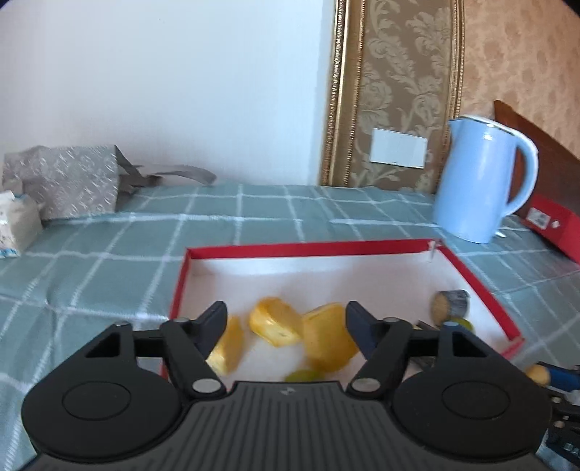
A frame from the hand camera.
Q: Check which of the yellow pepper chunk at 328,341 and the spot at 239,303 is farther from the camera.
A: spot at 239,303
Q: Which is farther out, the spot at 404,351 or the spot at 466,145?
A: spot at 466,145
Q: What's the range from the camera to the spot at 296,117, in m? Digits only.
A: 0.672
